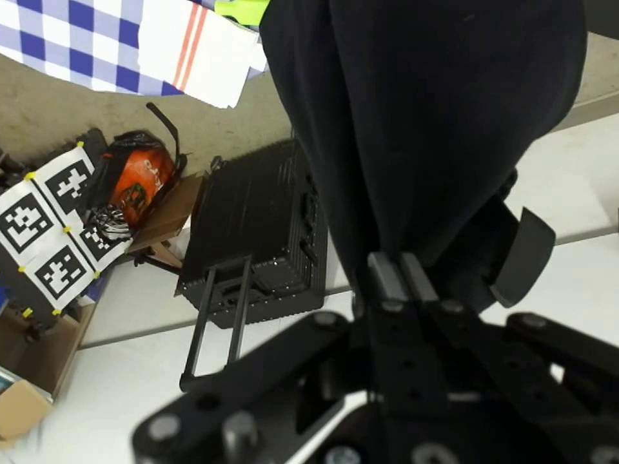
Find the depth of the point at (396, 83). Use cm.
19.5 cm
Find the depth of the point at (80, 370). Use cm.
181.9 cm
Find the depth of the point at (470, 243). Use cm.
21.3 cm
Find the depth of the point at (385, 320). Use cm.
12.3 cm
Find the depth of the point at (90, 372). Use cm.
179.2 cm
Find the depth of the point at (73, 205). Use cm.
172.4 cm
